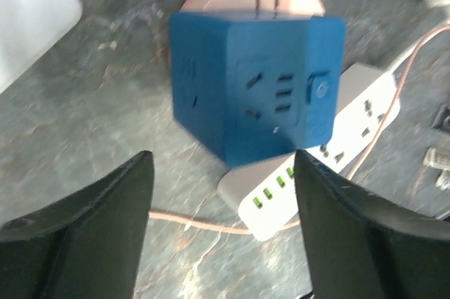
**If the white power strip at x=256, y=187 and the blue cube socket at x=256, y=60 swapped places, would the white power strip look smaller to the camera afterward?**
no

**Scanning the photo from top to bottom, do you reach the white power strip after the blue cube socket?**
yes

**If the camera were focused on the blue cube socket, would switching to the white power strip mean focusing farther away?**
yes

